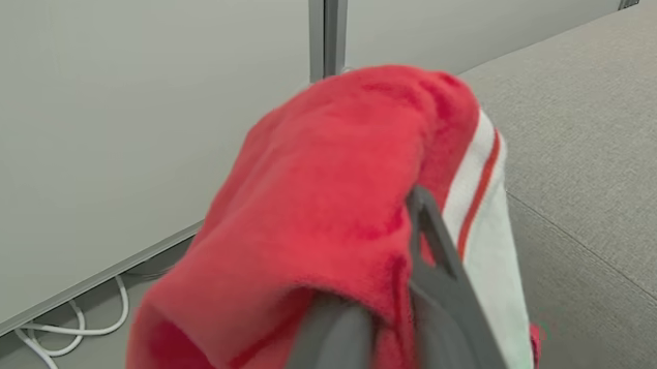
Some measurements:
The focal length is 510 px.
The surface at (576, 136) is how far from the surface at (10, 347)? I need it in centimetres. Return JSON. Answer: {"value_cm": 75.7}
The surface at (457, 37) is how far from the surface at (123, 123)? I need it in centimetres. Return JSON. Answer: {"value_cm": 61.3}
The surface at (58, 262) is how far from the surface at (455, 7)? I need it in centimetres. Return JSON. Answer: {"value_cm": 72.7}
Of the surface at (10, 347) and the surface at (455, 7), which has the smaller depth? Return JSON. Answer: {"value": "surface at (10, 347)"}
